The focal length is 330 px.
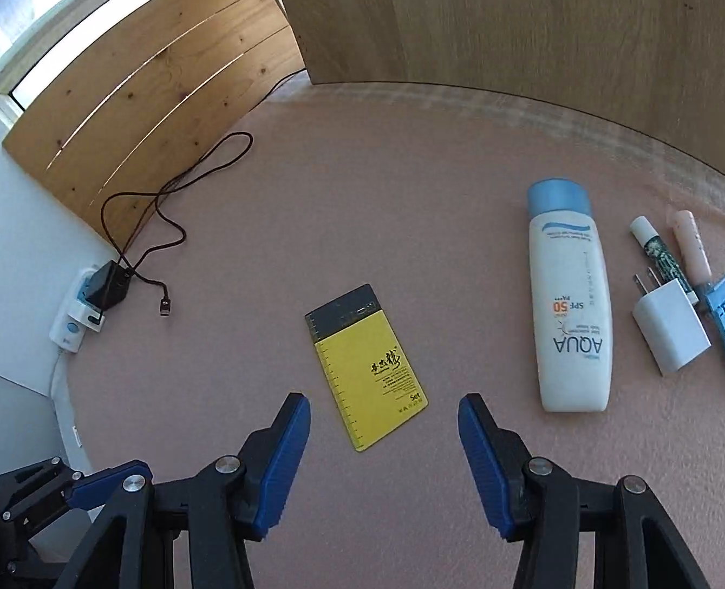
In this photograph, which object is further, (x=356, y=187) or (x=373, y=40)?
(x=373, y=40)

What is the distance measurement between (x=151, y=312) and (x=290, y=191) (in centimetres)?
19.4

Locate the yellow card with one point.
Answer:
(366, 367)

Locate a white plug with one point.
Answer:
[671,332]

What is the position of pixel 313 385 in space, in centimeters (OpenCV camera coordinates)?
(-3.2, 5.7, 20.5)

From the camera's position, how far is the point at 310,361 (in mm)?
213

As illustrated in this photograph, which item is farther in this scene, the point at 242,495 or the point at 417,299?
the point at 417,299

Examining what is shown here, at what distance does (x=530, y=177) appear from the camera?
8.77 inches

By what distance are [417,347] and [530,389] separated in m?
0.071

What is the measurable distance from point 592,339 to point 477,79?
0.974ft

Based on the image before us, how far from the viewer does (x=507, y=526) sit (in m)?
0.056

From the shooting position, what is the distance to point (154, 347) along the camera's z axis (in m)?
0.279

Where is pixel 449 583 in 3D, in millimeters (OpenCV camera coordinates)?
(44, 152, 122)

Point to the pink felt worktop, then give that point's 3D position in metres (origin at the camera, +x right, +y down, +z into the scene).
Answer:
[409, 167], at (0.038, -0.109, 0.268)

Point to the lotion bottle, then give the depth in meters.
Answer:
[569,299], 0.149 meters

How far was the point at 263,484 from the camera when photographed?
0.225ft

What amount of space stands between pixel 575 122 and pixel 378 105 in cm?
21.2

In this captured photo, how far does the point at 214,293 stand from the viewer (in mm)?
278

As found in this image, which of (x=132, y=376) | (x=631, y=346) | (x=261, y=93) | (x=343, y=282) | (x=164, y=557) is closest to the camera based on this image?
(x=164, y=557)

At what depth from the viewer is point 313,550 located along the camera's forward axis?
0.505ft

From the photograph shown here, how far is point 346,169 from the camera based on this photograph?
294mm
